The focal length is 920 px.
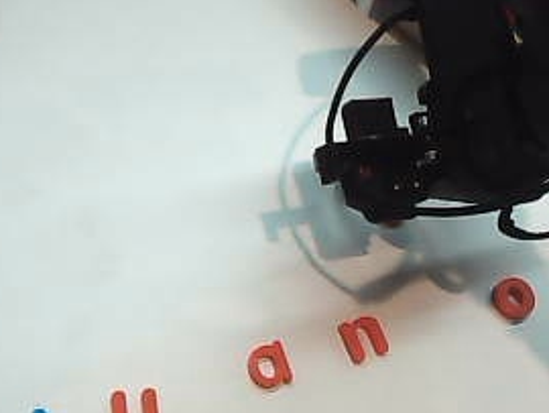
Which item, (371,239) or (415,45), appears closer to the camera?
(371,239)

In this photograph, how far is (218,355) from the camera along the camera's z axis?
0.474 metres

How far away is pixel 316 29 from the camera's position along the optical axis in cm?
59.4

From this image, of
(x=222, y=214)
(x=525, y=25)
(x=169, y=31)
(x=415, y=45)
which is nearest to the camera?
(x=525, y=25)

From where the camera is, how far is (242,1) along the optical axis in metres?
0.591

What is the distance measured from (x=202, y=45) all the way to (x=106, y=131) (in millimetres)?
85

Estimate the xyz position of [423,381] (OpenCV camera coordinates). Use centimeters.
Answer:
(8.1, 9.4, 49.1)

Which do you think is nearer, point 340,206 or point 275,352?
point 275,352

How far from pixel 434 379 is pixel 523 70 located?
0.184 metres

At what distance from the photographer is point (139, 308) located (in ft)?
1.566

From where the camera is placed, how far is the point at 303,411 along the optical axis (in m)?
0.468

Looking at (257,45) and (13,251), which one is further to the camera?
(257,45)

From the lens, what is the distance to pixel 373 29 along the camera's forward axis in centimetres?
60.4

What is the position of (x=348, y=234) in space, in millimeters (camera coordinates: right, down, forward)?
(42, 16, 526)

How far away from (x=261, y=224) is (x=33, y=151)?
128 millimetres

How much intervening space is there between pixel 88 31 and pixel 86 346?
0.636 ft

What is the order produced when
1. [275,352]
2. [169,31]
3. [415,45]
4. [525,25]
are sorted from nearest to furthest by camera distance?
1. [525,25]
2. [275,352]
3. [169,31]
4. [415,45]

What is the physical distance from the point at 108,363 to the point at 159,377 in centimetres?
2.6

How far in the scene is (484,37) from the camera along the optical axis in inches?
16.50

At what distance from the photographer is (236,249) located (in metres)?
0.506

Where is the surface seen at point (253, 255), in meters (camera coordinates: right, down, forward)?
(-0.012, 0.027, 0.507)

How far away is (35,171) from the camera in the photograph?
0.503 meters

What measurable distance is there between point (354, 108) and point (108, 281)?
0.506 feet
